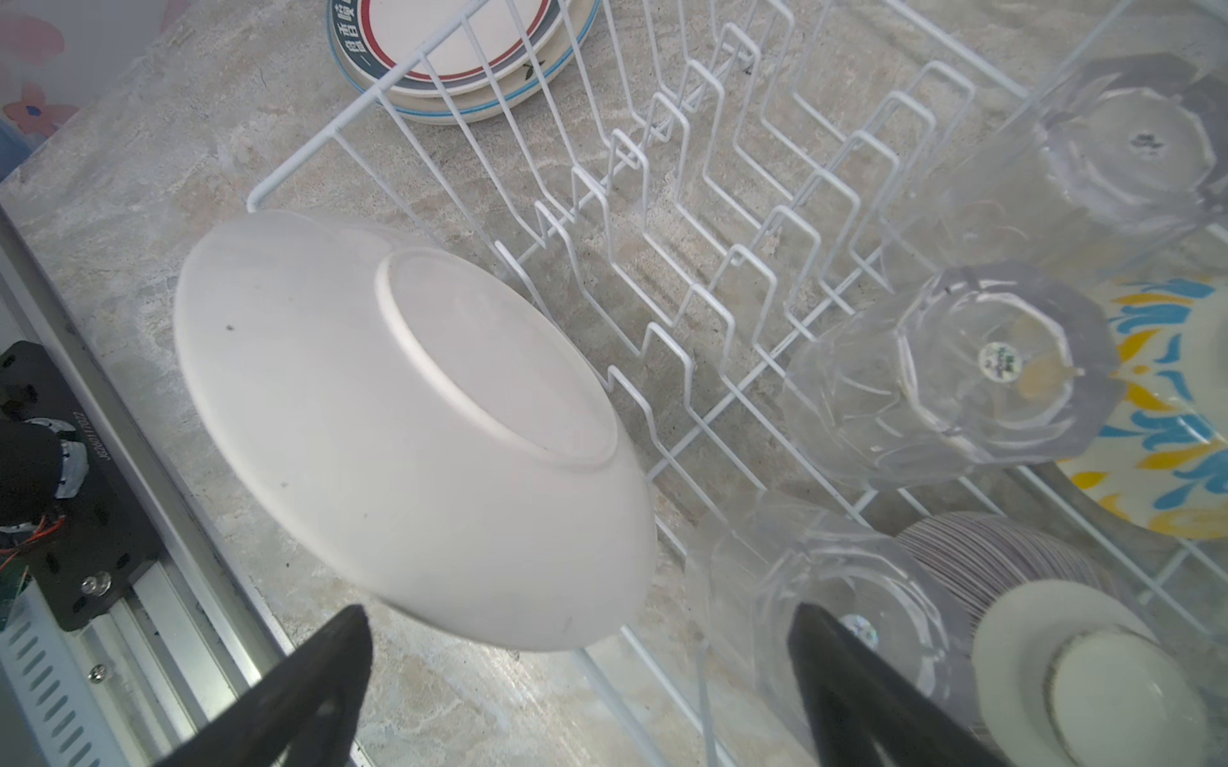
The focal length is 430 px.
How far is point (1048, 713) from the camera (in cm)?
14.7
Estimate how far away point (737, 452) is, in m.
0.25
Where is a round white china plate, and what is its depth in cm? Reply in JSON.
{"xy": [398, 426], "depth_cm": 11.0}
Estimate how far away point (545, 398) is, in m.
0.16
